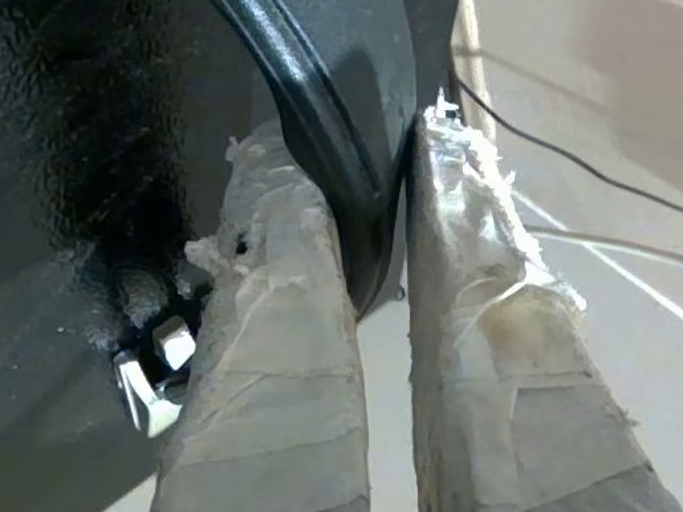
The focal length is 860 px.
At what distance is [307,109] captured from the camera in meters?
0.102

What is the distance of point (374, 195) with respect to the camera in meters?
0.112

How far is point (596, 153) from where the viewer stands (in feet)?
2.102

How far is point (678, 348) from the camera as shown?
0.808 meters

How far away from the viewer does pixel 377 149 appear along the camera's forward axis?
110 millimetres

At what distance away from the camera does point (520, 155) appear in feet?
2.392

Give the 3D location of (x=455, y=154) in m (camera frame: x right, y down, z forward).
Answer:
(0.015, -0.013, 0.113)

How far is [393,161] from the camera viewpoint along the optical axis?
11.3cm

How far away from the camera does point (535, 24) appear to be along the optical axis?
21.78 inches

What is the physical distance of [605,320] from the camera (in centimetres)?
83.2
